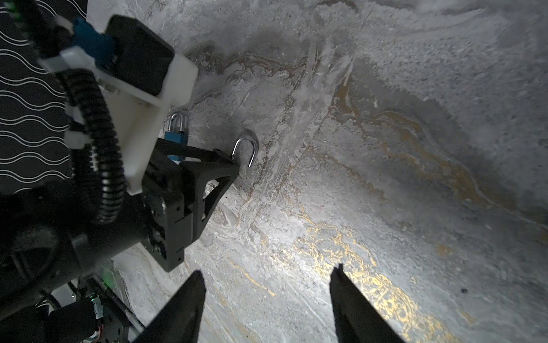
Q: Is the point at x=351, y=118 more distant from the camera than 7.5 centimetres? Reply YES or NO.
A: YES
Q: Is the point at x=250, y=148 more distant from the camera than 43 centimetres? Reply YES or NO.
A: NO
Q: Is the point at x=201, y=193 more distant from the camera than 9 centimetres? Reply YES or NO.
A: YES
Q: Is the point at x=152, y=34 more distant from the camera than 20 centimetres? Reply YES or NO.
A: NO
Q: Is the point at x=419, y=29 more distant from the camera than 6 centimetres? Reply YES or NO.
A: YES
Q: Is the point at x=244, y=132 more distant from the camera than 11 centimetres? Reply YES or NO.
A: YES
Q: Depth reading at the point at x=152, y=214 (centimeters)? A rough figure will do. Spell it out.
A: fourteen centimetres
